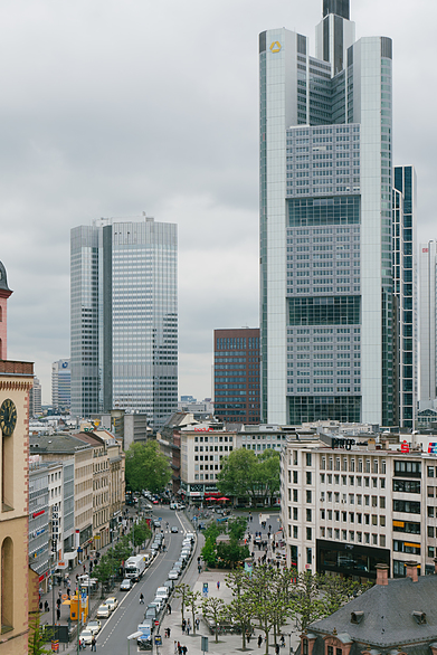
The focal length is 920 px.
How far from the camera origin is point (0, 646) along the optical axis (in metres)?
54.6

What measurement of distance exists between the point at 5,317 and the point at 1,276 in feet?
8.72

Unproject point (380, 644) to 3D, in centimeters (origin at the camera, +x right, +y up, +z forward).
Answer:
(1204, -2357, 6776)

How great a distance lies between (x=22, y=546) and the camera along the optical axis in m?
57.8

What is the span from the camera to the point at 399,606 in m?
72.0

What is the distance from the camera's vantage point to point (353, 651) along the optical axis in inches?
2698

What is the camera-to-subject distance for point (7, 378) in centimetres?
5587

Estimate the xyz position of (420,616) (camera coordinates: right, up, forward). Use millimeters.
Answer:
(15809, -22622, 71613)

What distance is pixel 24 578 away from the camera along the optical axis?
188 ft

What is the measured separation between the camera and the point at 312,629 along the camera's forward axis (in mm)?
71099

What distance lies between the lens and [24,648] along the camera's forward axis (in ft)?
188

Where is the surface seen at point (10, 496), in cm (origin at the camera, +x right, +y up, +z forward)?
(-1319, -1074, 5699)

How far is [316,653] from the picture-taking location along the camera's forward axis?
7053 centimetres
